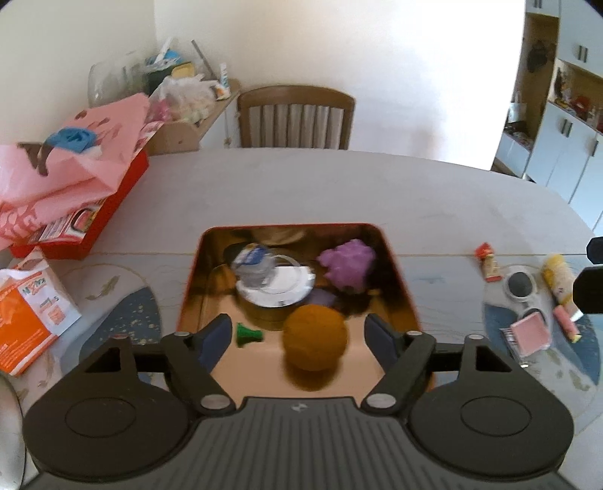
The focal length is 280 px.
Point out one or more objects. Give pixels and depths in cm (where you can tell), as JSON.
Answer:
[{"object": "pink packet", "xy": [530, 336], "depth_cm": 22.9}, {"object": "red tin", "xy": [391, 282], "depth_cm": 25.1}, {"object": "purple lumpy toy", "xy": [347, 265], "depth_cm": 26.2}, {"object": "clear plastic cup", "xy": [253, 264]}, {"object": "orange ball", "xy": [316, 339], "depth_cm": 19.8}, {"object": "placemat", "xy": [565, 358]}]

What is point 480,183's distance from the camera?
1.665ft

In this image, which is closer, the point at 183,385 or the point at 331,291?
the point at 183,385

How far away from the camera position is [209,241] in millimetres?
275

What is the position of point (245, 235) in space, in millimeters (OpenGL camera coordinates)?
(-53, 16, -285)

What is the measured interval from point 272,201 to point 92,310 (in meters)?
0.295

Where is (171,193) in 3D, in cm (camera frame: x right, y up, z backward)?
(-21.4, 9.8, -43.8)

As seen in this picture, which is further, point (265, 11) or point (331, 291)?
point (265, 11)

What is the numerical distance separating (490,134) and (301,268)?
4.675ft

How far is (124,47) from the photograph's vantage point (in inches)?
22.67

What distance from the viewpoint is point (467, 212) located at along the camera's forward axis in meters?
0.423

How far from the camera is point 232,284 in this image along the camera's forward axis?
29.5 cm

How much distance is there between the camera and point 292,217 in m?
0.394

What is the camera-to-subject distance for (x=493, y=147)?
3.795 ft

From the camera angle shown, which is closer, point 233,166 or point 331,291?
point 331,291

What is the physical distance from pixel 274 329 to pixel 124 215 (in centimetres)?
32.0

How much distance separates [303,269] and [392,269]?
0.087 m

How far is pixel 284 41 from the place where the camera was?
0.869 meters
